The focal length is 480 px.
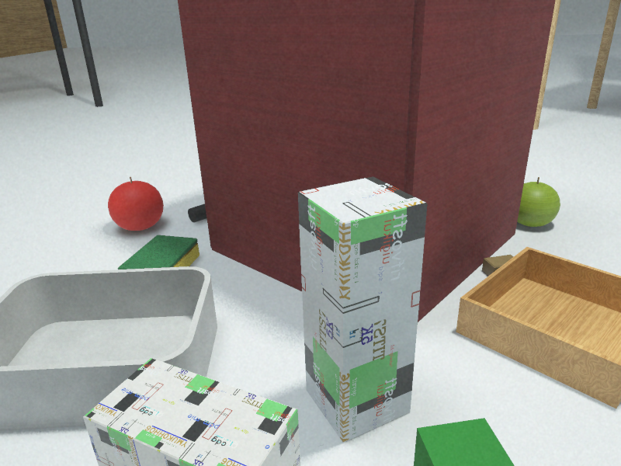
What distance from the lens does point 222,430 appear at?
307 mm

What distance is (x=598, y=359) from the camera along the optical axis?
1.340 ft

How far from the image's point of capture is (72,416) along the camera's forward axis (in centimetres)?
40.6

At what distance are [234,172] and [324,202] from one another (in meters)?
0.29

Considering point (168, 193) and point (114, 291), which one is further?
point (168, 193)

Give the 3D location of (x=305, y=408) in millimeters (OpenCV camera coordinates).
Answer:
(-4, 155, 422)

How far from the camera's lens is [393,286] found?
1.132 ft

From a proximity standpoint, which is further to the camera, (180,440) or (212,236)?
(212,236)

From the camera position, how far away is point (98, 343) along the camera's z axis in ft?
1.67

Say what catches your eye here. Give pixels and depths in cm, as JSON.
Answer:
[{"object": "box", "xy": [360, 300], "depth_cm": 33.5}, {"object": "bin", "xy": [96, 334], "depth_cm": 52.3}]

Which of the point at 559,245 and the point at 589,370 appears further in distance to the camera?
the point at 559,245

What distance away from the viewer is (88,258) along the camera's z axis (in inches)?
27.27

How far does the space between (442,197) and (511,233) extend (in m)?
0.28

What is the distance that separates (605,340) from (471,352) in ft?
0.46

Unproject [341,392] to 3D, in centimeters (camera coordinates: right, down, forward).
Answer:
(2.4, 12.3, 36.6)

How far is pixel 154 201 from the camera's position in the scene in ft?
2.45

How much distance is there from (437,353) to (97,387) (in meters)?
0.32

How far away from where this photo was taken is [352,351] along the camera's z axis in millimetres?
351
